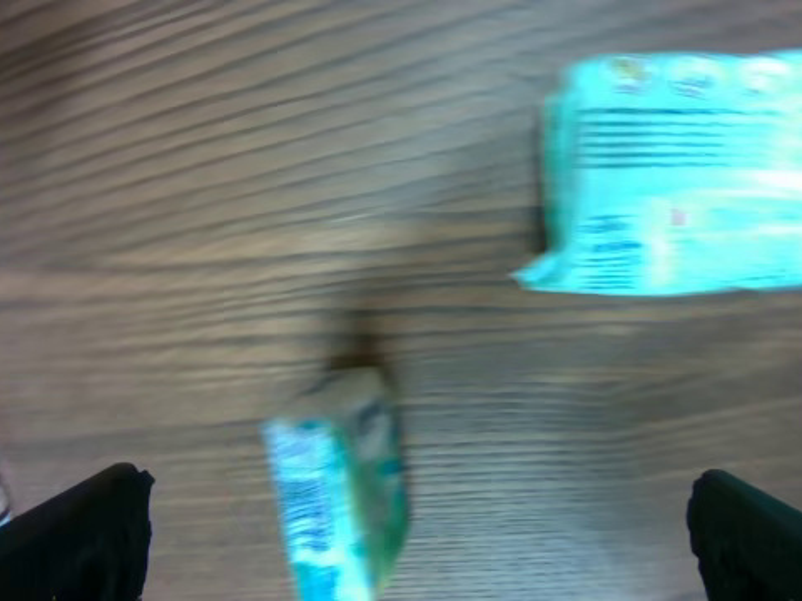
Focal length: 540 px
Q1. move needed by the fingertips to reach the small teal packet seen at (x=732, y=164), gripper frame
In cm, please. Count right and up and forward as positive.
A1. [+9.1, +4.0, +9.5]

